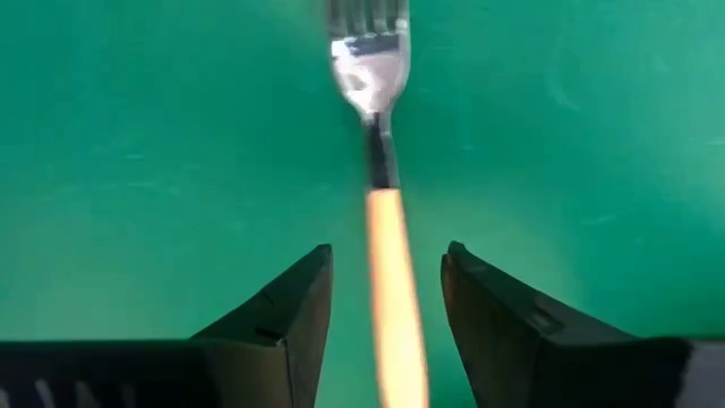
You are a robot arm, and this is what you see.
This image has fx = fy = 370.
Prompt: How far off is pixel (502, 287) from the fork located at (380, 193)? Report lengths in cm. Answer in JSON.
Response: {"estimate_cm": 7.3}

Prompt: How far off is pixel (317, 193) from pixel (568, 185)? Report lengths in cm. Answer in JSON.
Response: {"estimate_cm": 9.9}

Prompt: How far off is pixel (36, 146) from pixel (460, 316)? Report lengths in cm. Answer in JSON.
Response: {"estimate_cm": 18.0}

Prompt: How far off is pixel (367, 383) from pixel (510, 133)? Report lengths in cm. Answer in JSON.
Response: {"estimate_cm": 14.5}

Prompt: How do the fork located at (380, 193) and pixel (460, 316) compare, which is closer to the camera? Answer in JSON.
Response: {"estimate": "pixel (460, 316)"}

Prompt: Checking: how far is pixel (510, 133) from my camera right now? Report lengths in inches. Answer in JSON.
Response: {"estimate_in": 5.4}

